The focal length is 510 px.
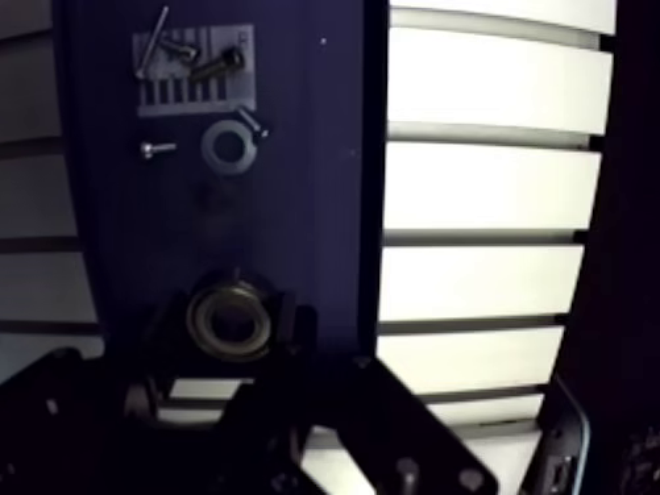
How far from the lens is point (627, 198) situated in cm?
124.3

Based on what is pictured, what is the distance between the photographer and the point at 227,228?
22.0cm

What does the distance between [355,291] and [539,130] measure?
117 mm

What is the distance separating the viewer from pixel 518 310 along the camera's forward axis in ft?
0.834

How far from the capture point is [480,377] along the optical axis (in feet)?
0.889

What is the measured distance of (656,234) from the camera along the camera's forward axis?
1301mm

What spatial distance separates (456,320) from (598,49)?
0.520 feet

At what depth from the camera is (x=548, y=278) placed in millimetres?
247

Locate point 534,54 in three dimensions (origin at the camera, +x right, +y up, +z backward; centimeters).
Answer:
(9.1, 8.6, -20.0)

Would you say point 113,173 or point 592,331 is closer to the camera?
point 113,173

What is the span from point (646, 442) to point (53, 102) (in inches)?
83.08

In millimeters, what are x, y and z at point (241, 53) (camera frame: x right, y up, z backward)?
(-34, 76, -186)

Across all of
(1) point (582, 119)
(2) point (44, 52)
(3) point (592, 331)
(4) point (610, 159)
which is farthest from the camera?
(3) point (592, 331)

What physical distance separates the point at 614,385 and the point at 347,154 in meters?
1.737

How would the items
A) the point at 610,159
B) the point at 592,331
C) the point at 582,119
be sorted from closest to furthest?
1. the point at 582,119
2. the point at 610,159
3. the point at 592,331

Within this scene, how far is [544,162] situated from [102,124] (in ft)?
0.658

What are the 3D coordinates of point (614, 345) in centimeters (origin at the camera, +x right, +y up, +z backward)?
(94.2, -31.8, -145.7)

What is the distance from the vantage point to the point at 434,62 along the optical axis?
20.0 cm

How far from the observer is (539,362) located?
0.269 meters

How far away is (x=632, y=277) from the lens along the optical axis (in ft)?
4.438

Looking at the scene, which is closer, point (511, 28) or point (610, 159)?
point (511, 28)

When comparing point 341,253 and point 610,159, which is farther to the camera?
point 610,159

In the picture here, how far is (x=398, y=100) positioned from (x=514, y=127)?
0.058 m
